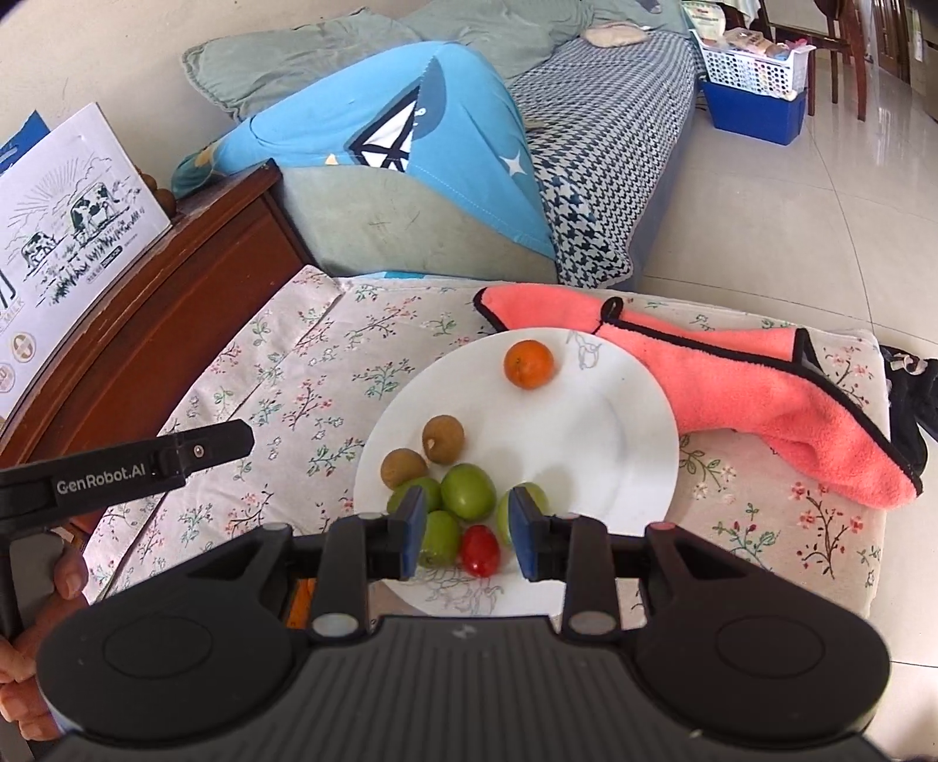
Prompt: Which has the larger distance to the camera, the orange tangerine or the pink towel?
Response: The orange tangerine.

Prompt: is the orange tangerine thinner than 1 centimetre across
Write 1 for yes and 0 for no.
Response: 0

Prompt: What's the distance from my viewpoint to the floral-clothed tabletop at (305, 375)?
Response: 40.9 centimetres.

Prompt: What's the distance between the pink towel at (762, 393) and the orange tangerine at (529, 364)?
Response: 14.4 centimetres.

